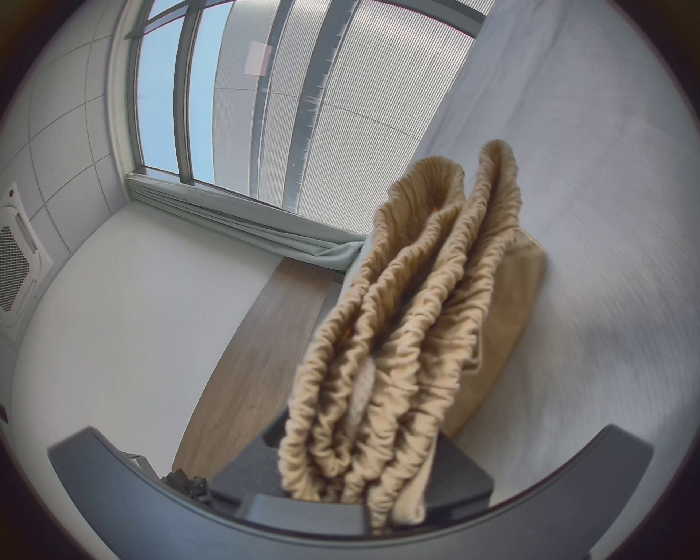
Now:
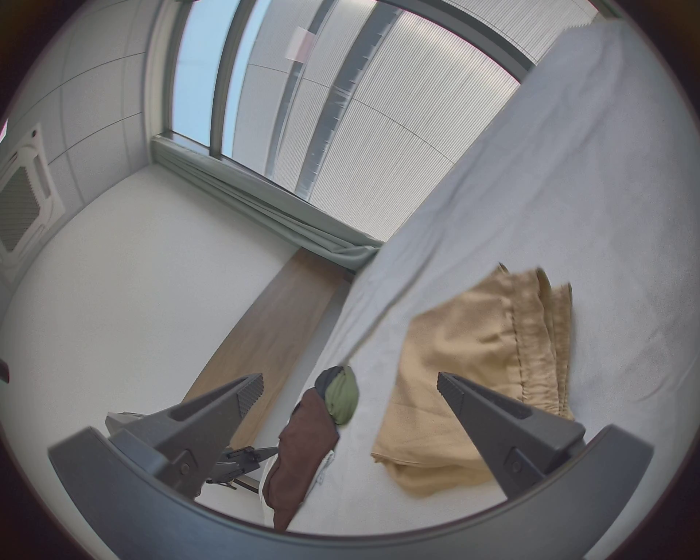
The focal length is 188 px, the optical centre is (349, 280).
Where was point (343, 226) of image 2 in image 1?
[323, 227]
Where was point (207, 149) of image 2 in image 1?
[178, 176]
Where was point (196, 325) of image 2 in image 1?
[188, 354]
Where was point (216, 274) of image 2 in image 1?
[202, 299]
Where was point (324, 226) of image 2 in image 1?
[303, 231]
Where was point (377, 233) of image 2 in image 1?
[365, 228]
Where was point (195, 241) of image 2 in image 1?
[178, 269]
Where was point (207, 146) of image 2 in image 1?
[177, 173]
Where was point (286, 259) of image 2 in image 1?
[270, 272]
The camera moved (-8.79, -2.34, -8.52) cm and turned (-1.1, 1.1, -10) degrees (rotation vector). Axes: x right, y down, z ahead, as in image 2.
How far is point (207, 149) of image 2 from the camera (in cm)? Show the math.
Match in image 1: (178, 176)
Lens distortion: too large to triangulate
Estimated depth ≈ 119.6 cm
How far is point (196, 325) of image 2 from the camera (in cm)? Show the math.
Match in image 1: (188, 354)
Lens distortion: too large to triangulate
Estimated depth ≈ 85.5 cm
